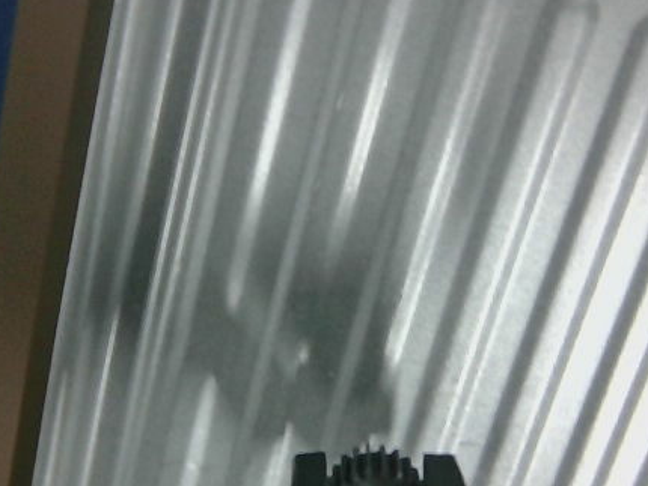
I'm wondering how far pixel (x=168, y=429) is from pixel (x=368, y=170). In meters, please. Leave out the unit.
0.079
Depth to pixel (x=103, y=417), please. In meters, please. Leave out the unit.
0.168
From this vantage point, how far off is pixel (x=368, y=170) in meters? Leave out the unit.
0.155
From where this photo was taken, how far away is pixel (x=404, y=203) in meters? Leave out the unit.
0.157
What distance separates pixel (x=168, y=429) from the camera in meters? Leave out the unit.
0.170
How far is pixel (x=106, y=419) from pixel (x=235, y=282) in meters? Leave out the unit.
0.047
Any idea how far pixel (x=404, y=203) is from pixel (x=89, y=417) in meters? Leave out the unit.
0.090
